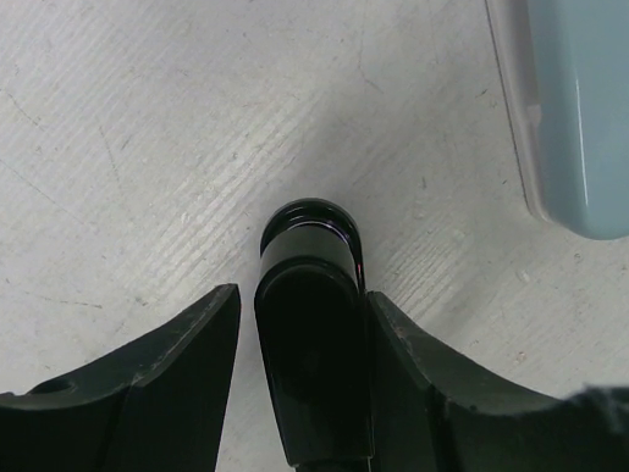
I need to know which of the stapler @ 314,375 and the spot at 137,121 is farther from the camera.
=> The spot at 137,121.
